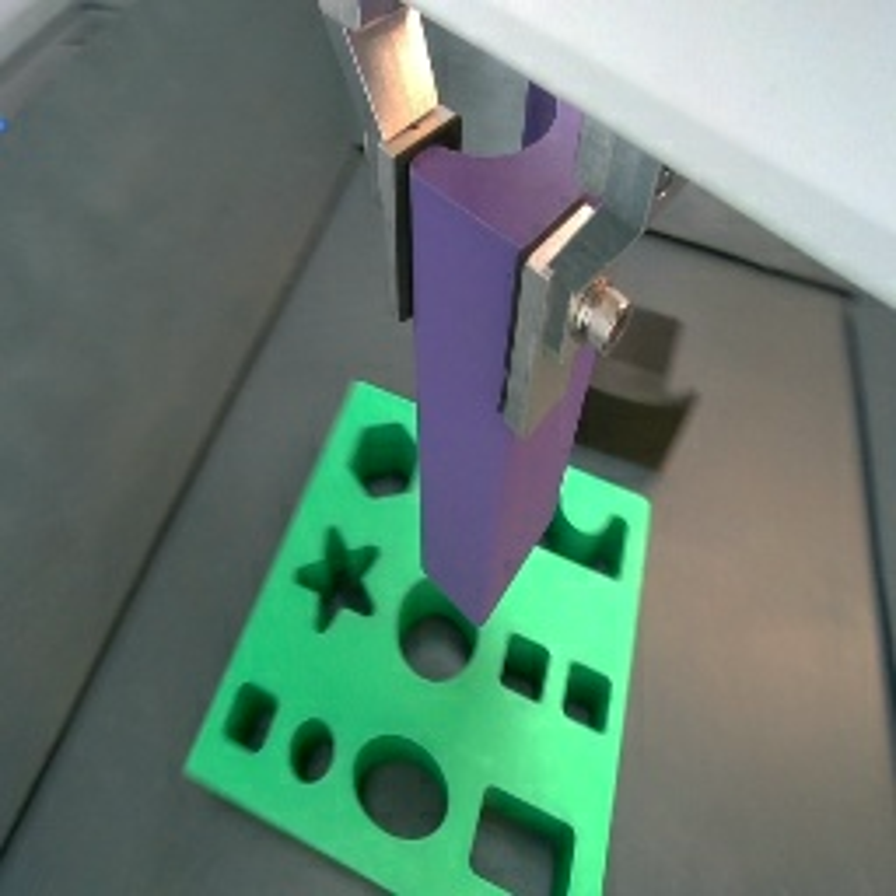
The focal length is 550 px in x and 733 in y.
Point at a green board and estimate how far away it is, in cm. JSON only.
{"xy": [351, 684], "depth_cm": 32.9}
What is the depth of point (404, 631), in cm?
37.7
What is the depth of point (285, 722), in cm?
31.9
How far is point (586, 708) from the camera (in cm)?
36.6
